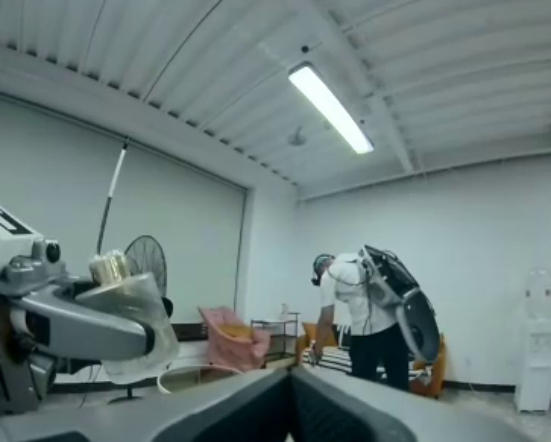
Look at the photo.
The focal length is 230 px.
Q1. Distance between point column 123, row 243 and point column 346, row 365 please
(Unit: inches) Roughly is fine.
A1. 108 in

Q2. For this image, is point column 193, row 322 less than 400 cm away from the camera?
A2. Yes

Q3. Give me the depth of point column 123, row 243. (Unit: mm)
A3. 2221 mm

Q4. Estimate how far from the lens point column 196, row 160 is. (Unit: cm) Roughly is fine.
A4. 284 cm

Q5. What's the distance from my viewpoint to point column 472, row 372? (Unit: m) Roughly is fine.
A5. 1.67 m

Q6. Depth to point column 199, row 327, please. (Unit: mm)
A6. 2644 mm

